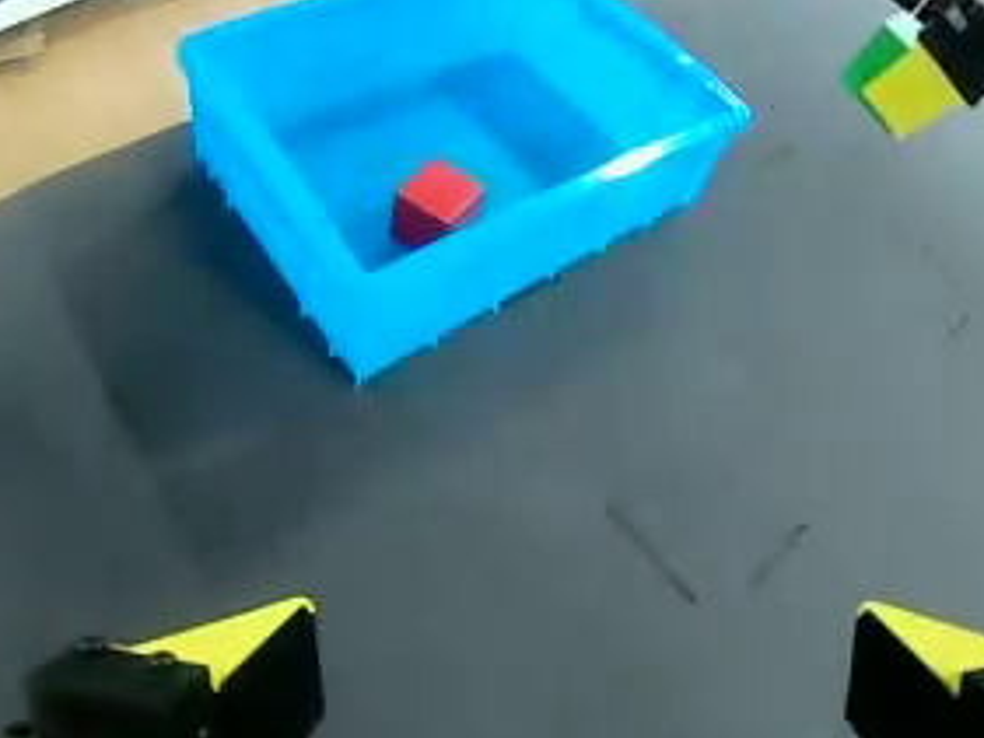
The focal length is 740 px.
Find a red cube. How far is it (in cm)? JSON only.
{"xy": [439, 201], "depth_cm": 31.0}
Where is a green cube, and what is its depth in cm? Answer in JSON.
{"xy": [901, 78], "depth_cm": 21.2}
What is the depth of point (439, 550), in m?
0.259
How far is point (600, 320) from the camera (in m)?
0.342
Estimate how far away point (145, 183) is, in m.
0.312
